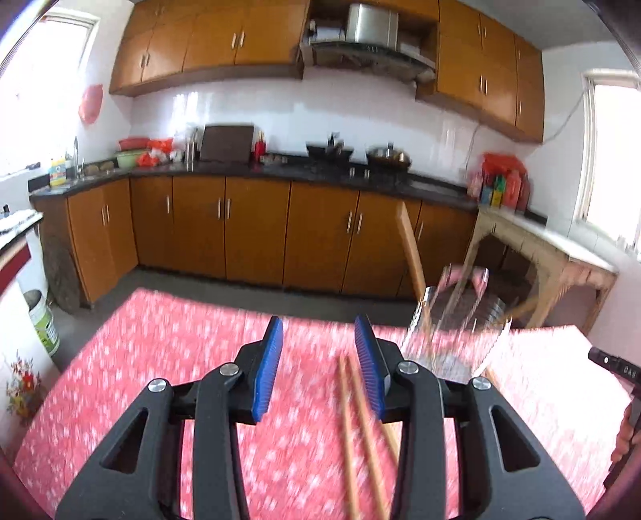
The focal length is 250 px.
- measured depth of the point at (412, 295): 1603 mm
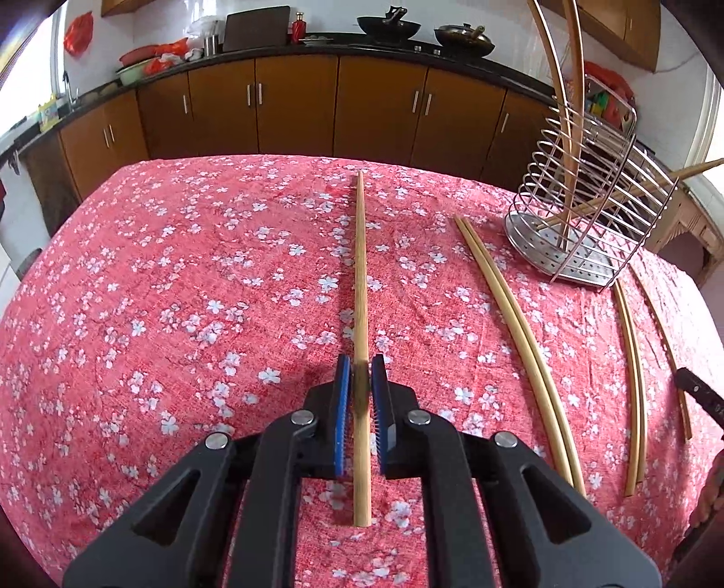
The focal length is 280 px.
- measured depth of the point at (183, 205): 203 mm
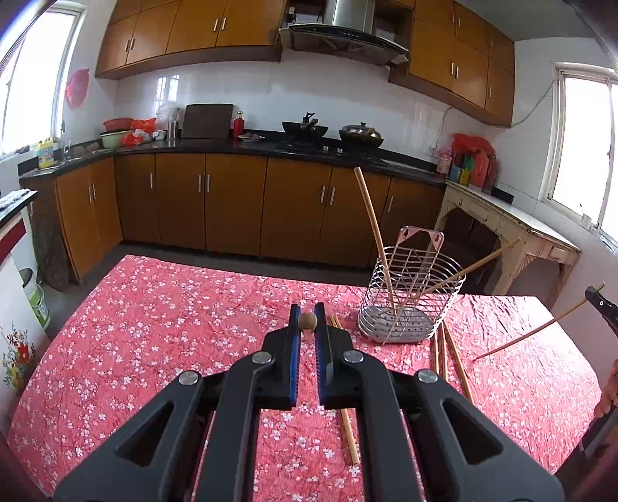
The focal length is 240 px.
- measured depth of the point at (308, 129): 1345 mm
